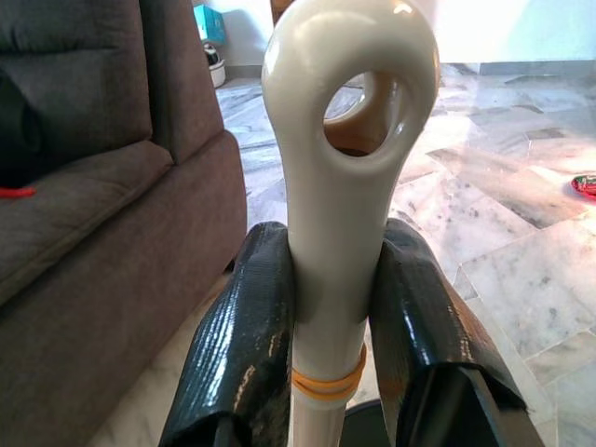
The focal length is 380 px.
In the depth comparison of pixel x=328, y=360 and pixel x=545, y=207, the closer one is pixel x=328, y=360.
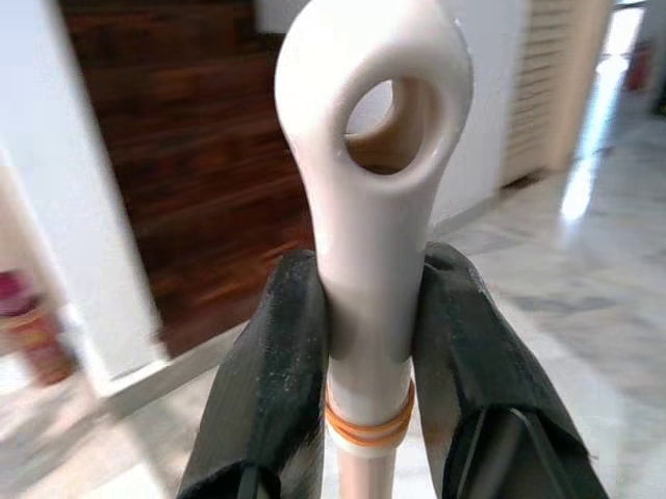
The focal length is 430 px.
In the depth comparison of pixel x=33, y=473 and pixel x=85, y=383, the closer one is pixel x=33, y=473.
